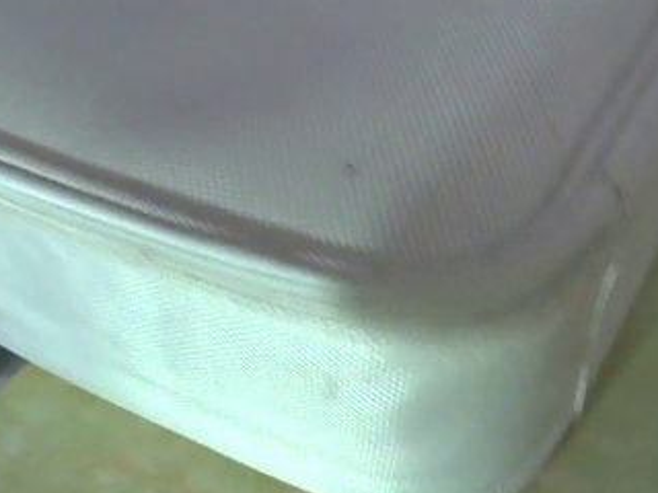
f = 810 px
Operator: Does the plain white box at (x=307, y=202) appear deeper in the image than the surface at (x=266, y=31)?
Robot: No.
